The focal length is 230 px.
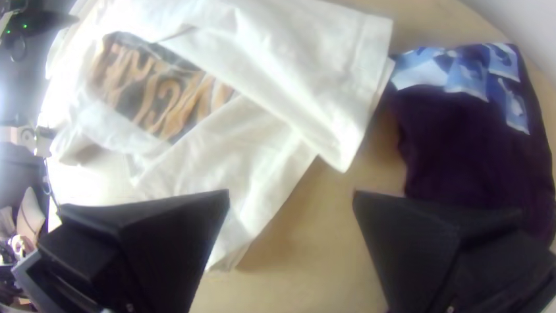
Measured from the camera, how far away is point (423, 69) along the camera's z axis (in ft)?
0.51

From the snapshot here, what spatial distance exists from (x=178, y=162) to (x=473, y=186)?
29.8 cm

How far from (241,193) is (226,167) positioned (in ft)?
0.11

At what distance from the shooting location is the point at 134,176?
0.906ft

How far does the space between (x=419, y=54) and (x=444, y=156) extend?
0.10m

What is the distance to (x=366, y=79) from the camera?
18.0 cm

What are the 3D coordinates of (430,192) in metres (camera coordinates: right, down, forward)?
(0.127, 0.033, 0.157)

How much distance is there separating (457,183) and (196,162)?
26.0cm

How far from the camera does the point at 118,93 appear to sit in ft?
0.97

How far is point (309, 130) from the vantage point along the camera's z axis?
0.20m

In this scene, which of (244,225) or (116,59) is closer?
(244,225)

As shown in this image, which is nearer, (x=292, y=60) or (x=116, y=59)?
(x=292, y=60)

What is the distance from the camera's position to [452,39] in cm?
19.2

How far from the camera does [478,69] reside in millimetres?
132

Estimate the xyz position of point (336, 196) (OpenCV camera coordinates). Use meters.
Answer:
(0.056, 0.039, 0.214)

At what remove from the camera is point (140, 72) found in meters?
0.29

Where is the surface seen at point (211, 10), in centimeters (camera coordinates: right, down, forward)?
(-7.7, -16.0, 20.7)

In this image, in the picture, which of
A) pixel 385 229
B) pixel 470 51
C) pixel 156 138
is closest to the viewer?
pixel 385 229

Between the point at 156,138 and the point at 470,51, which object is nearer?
the point at 470,51

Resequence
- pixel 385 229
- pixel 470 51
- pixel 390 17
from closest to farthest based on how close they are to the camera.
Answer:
pixel 385 229 < pixel 470 51 < pixel 390 17

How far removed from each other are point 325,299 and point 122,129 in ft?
1.15

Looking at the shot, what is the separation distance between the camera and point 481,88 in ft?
0.42

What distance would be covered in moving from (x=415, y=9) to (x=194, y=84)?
1.006ft
